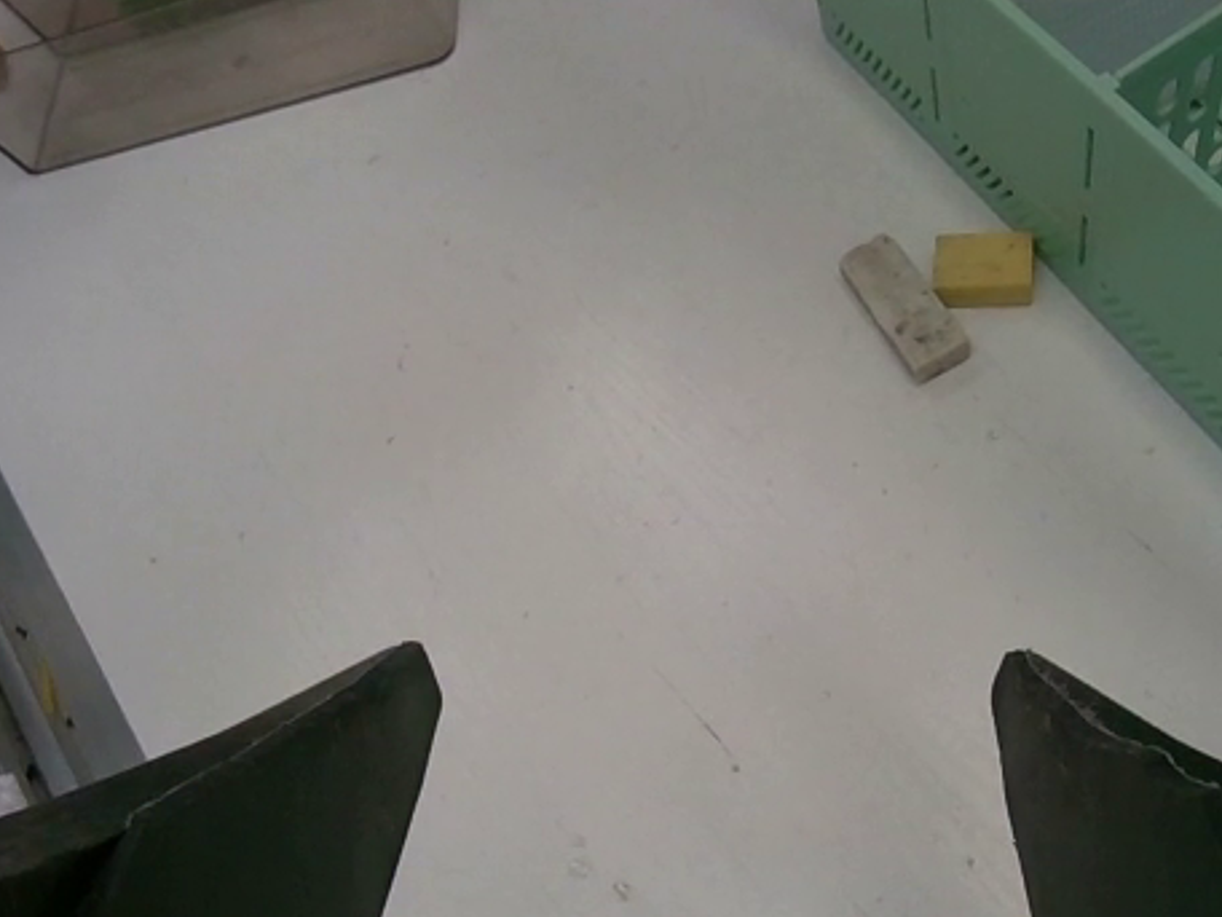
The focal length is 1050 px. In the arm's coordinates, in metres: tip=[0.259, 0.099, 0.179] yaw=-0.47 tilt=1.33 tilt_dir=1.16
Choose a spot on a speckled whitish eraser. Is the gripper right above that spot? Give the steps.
Speckled whitish eraser: pixel (912, 317)
Spot straight below the gripper: (856, 859)
Error right in the picture ≈ 0.026 m
Error up in the picture ≈ 0.170 m
Picture right, in the arm's axes = (cos(yaw), sin(yaw)) = (cos(-0.47), sin(-0.47)) = (0.892, -0.453)
Picture up, in the arm's axes = (-sin(yaw), cos(yaw)) = (0.453, 0.892)
Move = error right * picture right + error up * picture up = 0.026 * (0.892, -0.453) + 0.170 * (0.453, 0.892) = (0.100, 0.140) m
New position = tip + move = (0.259, 0.099) + (0.100, 0.140) = (0.359, 0.239) m
Length of the move = sqrt(0.100^2 + 0.140^2) = 0.172 m
Lined up (within 0.02 m)? 0.172 >= 0.02, so no
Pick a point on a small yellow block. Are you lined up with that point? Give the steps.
Small yellow block: pixel (984, 269)
Spot straight below the gripper: (856, 859)
Error right in the picture ≈ 0.050 m
Error up in the picture ≈ 0.185 m
Picture right, in the arm's axes = (cos(yaw), sin(yaw)) = (cos(-0.47), sin(-0.47)) = (0.892, -0.453)
Picture up, in the arm's axes = (-sin(yaw), cos(yaw)) = (0.453, 0.892)
Move = error right * picture right + error up * picture up = 0.050 * (0.892, -0.453) + 0.185 * (0.453, 0.892) = (0.128, 0.142) m
New position = tip + move = (0.259, 0.099) + (0.128, 0.142) = (0.387, 0.241) m
Length of the move = sqrt(0.128^2 + 0.142^2) = 0.191 m
Lined up (within 0.02 m)? 0.191 >= 0.02, so no
